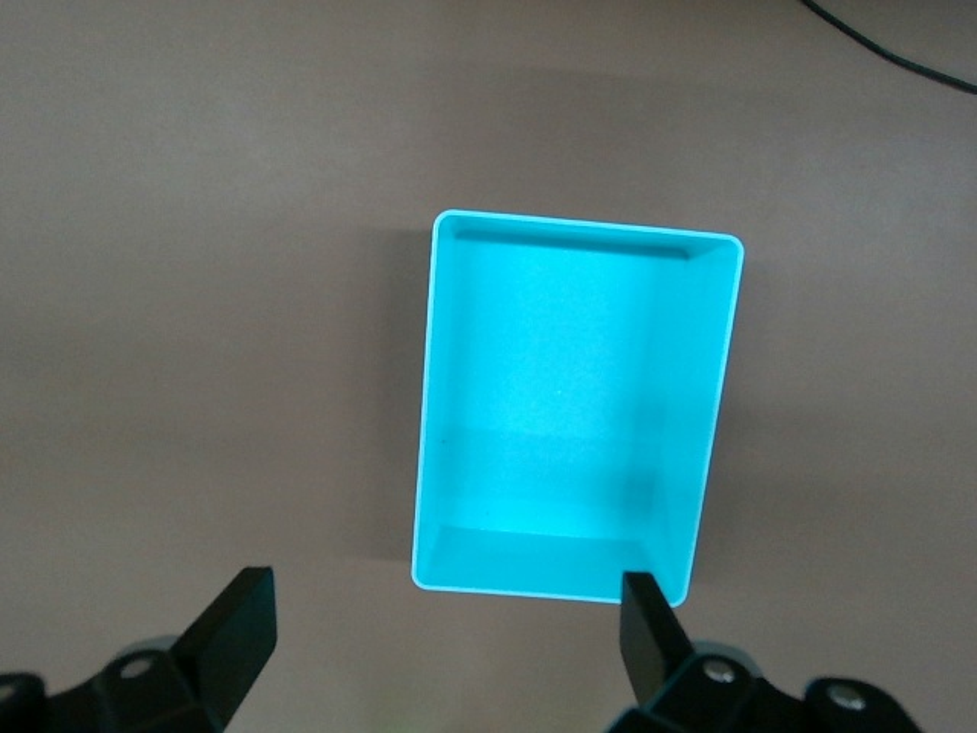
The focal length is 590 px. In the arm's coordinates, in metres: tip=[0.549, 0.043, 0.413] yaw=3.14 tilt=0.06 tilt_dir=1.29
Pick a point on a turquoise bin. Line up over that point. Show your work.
Turquoise bin: at (574, 358)
Where the gripper would land: (483, 358)
Gap right in the picture: about 0.089 m
Gap up in the picture: about -0.001 m
Picture right, in the arm's axes = (cos(yaw), sin(yaw)) = (cos(3.14), sin(3.14)) = (-1.000, 0.002)
Picture up, in the arm's axes = (-sin(yaw), cos(yaw)) = (-0.002, -1.000)
Move = gap right * picture right + gap up * picture up = 0.089 * (-1.000, 0.002) + (-0.001) * (-0.002, -1.000) = (-0.089, 0.001) m
New position = tip + move = (0.549, 0.043) + (-0.089, 0.001) = (0.460, 0.044) m
Distance to move = sqrt((-0.089)^2 + 0.001^2) = 0.089 m
Lined up before the move (within 0.02 m)? 0.089 >= 0.02, so no
